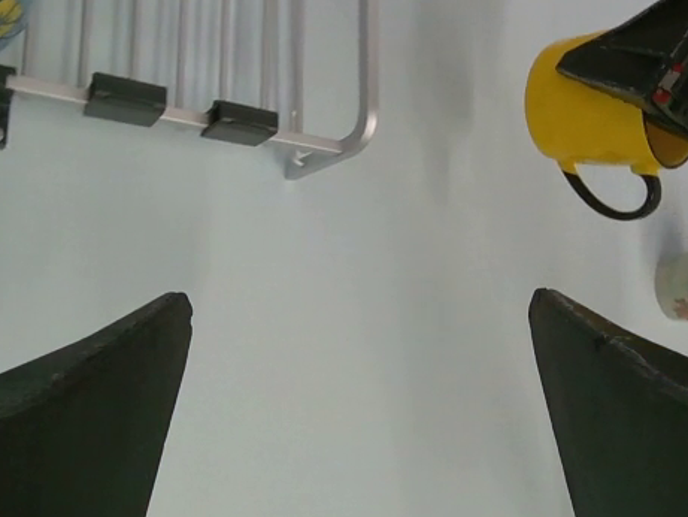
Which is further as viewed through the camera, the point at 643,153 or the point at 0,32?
the point at 643,153

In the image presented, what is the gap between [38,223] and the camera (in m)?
0.300

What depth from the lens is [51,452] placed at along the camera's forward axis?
92 mm

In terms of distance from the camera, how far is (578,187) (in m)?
0.391

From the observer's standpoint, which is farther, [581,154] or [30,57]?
[581,154]

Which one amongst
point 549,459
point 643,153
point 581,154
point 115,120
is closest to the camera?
point 115,120

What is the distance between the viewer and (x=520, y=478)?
0.481m

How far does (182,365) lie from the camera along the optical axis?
15.0 centimetres

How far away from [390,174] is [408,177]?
0.056ft

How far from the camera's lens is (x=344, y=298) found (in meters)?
0.400

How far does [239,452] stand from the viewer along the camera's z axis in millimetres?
350

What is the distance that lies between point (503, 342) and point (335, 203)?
0.637ft

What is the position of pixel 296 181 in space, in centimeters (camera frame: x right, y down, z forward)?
(-3.1, -5.1, 38.7)

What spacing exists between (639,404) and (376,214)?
34.2 centimetres

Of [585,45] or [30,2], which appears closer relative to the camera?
[30,2]

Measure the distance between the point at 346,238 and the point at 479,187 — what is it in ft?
0.477

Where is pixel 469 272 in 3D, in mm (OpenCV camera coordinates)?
(102, 11, 469)

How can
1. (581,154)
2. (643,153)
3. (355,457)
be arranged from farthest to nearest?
(355,457)
(581,154)
(643,153)

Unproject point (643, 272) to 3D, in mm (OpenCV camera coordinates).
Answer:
(326, 15, 618)

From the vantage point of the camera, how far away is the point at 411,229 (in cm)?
43.9

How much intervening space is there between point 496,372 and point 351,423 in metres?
0.145

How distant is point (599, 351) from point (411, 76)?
0.387 metres

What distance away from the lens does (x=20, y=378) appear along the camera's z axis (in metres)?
0.096
